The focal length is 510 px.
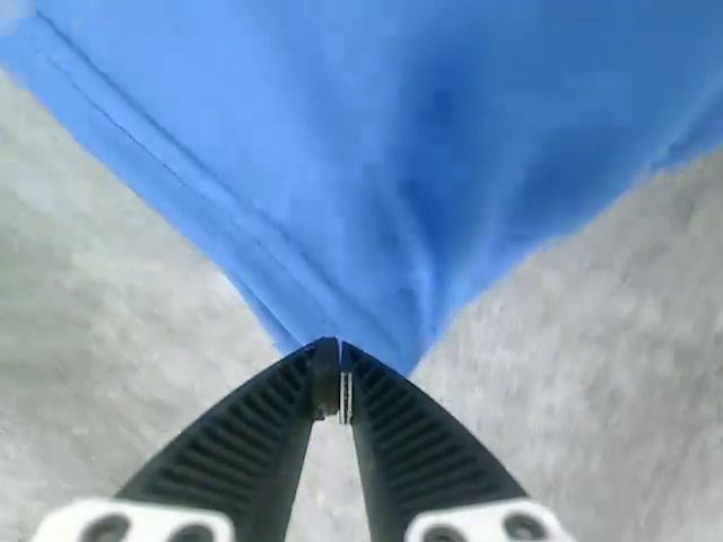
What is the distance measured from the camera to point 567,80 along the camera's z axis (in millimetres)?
139

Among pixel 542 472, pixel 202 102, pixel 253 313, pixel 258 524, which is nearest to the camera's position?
pixel 258 524

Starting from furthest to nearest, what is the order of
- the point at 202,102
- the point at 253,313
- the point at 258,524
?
the point at 253,313
the point at 202,102
the point at 258,524

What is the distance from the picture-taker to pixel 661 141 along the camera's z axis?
14.4cm

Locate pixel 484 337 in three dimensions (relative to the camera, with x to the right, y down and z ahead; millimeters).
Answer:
(41, 24, 185)

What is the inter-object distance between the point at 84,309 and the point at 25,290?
0.020m

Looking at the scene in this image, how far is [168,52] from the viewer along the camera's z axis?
0.144 metres

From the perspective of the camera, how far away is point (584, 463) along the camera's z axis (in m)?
0.212

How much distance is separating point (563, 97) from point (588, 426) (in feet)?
0.427

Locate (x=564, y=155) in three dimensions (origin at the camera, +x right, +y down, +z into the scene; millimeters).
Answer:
(55, -33, 147)

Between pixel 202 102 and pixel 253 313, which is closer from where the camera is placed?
pixel 202 102

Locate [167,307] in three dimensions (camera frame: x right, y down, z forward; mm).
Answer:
(-72, 13, 180)

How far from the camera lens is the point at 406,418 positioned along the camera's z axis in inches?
4.01

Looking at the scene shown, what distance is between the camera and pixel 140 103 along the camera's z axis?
0.151 m

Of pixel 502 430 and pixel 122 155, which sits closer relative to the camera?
pixel 122 155

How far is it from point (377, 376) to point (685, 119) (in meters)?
0.111

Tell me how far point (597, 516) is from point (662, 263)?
12.5 centimetres

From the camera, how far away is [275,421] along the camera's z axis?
0.100 m

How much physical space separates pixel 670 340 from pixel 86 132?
0.207 metres

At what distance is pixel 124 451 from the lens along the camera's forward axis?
0.211 meters

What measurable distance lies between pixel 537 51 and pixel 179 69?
99 mm

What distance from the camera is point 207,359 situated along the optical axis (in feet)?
0.623
